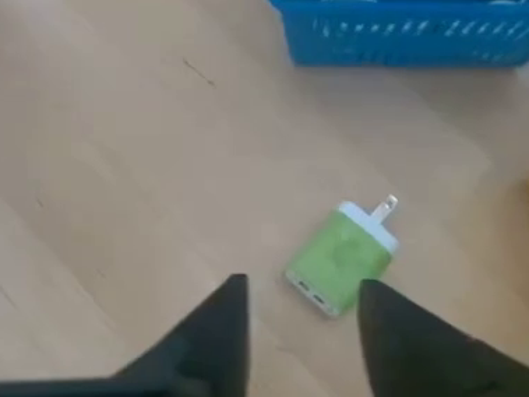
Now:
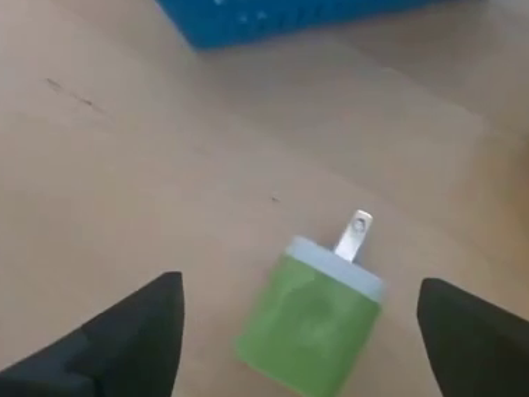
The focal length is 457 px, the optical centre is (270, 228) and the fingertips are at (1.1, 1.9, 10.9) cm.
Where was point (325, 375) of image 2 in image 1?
[346, 292]
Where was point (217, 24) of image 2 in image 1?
[315, 49]
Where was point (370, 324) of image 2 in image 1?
[384, 267]
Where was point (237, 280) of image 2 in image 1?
[293, 228]
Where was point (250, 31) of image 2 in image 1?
[337, 59]
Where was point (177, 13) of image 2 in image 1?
[292, 35]
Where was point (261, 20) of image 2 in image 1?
[346, 53]
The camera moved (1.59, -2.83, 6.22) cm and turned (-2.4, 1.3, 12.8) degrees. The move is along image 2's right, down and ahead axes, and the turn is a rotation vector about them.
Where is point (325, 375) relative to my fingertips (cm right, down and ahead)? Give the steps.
Same point in image 1: (346, 292)
Lens distortion: small
With the camera's turn undone = (346, 292) rotated by (2.4, -1.3, -12.8) degrees = (345, 255)
Parallax in y = 255 - 375 = -120 px
Pixels from centre = 255 - 228 = 27 px
Depth = (focal length * move down - pixels from centre * move ahead) / parallax = (457 * (-2.83) - 27 * 6.22) / (-120) = (-1293.31 - 167.94) / (-120) = -1461.25 / (-120) = 12.2 cm
Right of the camera = (x - centre x) * depth / focal length = (325 - 270) * 12.2 / 457 = 1.5 cm
Down from the camera = (y - centre y) * depth / focal length = (375 - 228) * 12.2 / 457 = 3.9 cm
From the fingertips = (right, down, depth) - fingertips = (1.5, 3.9, 12.2) - (1.1, 1.9, 10.9) = (0.4, 2.0, 1.3) cm
Is that point where the fingertips would close? no
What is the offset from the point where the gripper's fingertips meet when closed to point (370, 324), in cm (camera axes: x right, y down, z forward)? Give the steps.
Same point in image 1: (384, 267)
Lens distortion: small
With the camera's turn undone = (384, 267) rotated by (2.4, -1.3, -12.8) degrees = (377, 223)
Parallax in y = 223 - 324 = -101 px
Pixels from centre = 223 - 228 = -5 px
Depth = (focal length * move down - pixels from centre * move ahead) / parallax = (457 * (-2.83) - (-5) * 6.22) / (-101) = (-1293.31 - (-31.1)) / (-101) = -1262.21 / (-101) = 12.5 cm
Right of the camera = (x - centre x) * depth / focal length = (370 - 270) * 12.5 / 457 = 2.7 cm
Down from the camera = (y - centre y) * depth / focal length = (324 - 228) * 12.5 / 457 = 2.6 cm
From the fingertips = (right, down, depth) - fingertips = (2.7, 2.6, 12.5) - (1.1, 1.9, 10.9) = (1.6, 0.7, 1.6) cm
Is that point where the fingertips would close? maybe
